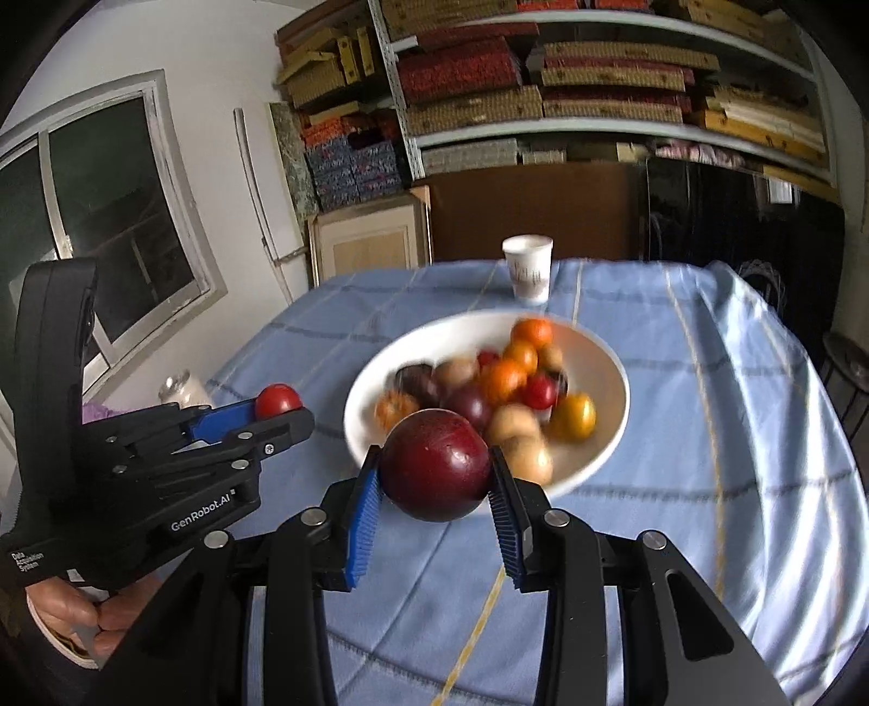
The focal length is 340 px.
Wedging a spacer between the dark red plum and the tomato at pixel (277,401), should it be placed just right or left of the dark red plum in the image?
left
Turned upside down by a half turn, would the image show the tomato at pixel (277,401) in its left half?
no
